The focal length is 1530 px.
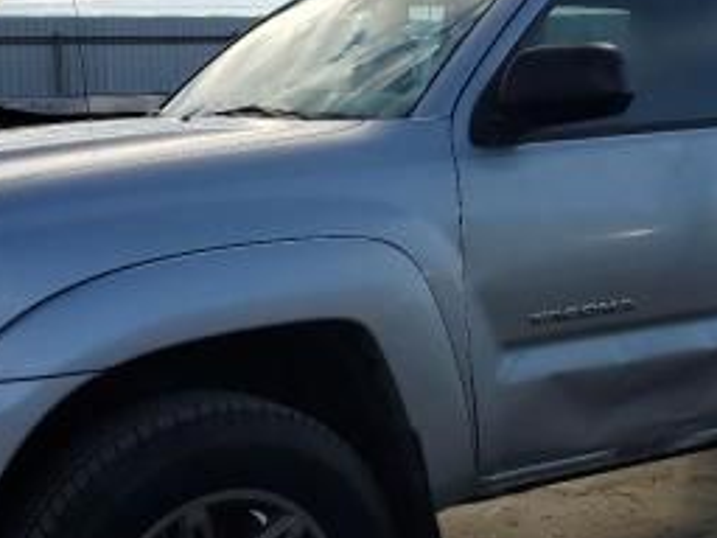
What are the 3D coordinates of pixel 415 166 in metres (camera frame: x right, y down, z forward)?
(0.13, -0.23, 3.40)

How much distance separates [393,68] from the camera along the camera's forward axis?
12.6 feet

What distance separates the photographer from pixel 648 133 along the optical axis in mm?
3747

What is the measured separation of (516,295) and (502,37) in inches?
24.7

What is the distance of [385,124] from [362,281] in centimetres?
41

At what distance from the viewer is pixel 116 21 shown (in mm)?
25306

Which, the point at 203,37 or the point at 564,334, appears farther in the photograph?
the point at 203,37

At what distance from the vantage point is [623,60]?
12.1 feet

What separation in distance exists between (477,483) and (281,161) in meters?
0.91

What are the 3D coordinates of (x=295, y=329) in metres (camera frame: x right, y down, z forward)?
(-0.13, 0.13, 3.29)

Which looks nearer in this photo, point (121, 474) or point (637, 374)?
point (121, 474)

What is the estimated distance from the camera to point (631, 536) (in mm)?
5012

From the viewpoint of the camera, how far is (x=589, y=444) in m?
3.71

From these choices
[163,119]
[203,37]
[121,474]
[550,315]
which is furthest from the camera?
[203,37]

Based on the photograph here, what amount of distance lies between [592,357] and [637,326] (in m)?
0.15

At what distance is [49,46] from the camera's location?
24.8 meters

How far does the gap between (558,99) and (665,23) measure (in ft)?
2.30

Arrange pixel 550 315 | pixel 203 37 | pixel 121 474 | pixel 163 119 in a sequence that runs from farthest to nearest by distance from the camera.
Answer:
pixel 203 37, pixel 163 119, pixel 550 315, pixel 121 474

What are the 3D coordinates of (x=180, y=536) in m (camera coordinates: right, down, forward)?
(-0.36, 0.55, 3.16)

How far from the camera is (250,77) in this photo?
4.51m

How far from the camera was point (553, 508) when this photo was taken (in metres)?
5.38

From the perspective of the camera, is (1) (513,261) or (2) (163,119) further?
(2) (163,119)

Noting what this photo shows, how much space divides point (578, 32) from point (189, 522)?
158cm
